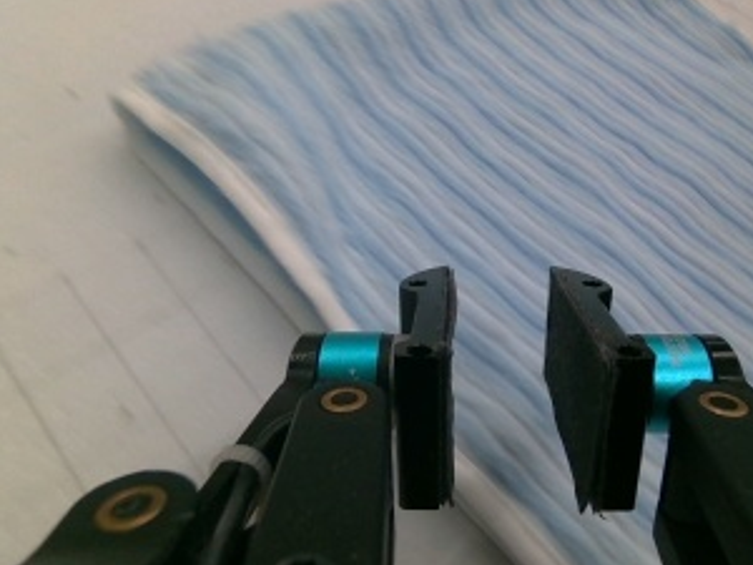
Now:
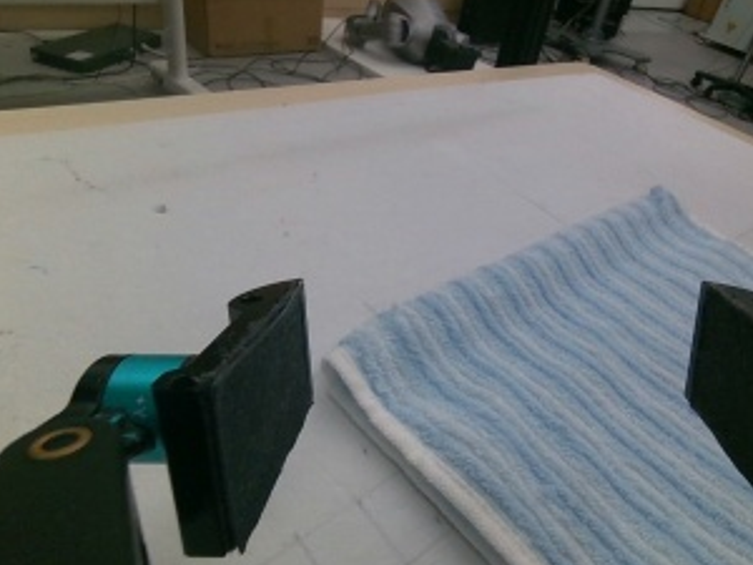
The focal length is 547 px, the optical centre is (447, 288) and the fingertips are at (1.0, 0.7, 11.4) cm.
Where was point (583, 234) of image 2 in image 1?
out of view
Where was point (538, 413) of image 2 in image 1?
[356, 159]
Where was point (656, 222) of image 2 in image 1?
out of view
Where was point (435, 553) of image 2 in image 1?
[216, 288]
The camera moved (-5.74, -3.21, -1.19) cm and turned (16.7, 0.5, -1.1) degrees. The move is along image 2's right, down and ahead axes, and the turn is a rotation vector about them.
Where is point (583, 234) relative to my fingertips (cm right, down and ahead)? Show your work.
Match in image 1: out of view, so can't triangulate
Depth by eye ≈ 29.5 cm
Right of the camera = (x - centre x) * depth / focal length = (583 - 447) * 29.5 / 547 = 7.3 cm
Down from the camera = (y - centre y) * depth / focal length = (234 - 288) * 29.5 / 547 = -2.9 cm
From the fingertips = (right, down, depth) - fingertips = (7.3, -2.9, 29.5) - (1.0, 0.7, 11.4) = (6.3, -3.6, 18.1) cm
Is that point where the fingertips would close? no
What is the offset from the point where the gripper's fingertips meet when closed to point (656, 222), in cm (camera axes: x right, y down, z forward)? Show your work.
Match in image 1: out of view, so can't triangulate
Depth by eye ≈ 34.1 cm
Right of the camera = (x - centre x) * depth / focal length = (656 - 447) * 34.1 / 547 = 13.0 cm
Down from the camera = (y - centre y) * depth / focal length = (222 - 288) * 34.1 / 547 = -4.1 cm
From the fingertips = (right, down, depth) - fingertips = (13.0, -4.1, 34.1) - (1.0, 0.7, 11.4) = (12.0, -4.8, 22.7) cm
Is that point where the fingertips would close? no
